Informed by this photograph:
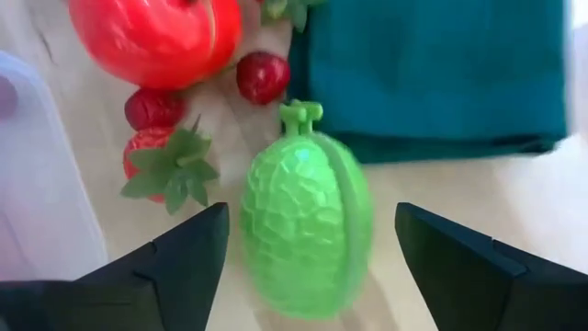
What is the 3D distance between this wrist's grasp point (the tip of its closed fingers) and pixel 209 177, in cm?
5.1

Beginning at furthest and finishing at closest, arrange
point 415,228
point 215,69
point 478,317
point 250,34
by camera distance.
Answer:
point 250,34, point 215,69, point 415,228, point 478,317

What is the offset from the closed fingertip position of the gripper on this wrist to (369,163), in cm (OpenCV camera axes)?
(2.4, -2.0, 2.7)

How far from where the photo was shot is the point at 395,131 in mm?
125

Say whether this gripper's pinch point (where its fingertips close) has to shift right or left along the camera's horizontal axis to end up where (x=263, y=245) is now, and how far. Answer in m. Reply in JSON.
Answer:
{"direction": "left", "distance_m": 0.021}

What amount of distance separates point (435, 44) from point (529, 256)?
0.320 ft

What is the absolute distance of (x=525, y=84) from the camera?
0.417 ft

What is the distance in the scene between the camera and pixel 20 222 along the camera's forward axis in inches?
5.56

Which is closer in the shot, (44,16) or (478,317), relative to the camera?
(478,317)

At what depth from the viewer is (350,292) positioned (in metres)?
0.104

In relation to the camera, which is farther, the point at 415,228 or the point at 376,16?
the point at 376,16

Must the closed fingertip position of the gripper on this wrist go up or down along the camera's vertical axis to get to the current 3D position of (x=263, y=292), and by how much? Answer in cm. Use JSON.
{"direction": "down", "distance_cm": 2.7}

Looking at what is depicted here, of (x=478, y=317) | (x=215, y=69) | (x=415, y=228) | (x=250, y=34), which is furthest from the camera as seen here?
(x=250, y=34)

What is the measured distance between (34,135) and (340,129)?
0.144 metres

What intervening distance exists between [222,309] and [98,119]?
0.107 m

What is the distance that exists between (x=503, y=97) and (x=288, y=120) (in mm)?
93

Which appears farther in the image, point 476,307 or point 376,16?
point 376,16

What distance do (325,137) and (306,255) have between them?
0.140 feet

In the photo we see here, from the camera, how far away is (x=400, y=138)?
0.413 feet

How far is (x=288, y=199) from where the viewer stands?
9.7 centimetres

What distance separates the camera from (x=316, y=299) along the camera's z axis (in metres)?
0.101

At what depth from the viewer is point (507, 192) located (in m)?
0.141

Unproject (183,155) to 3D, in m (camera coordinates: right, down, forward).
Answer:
(-0.043, -0.004, 0.117)

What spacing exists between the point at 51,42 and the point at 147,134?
0.080 m

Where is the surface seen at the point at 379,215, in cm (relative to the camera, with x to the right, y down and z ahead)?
(4.1, 2.4, 14.1)

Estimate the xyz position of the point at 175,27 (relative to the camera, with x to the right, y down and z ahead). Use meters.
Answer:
(-0.038, -0.044, 0.095)

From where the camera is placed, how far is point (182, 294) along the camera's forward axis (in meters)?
0.068
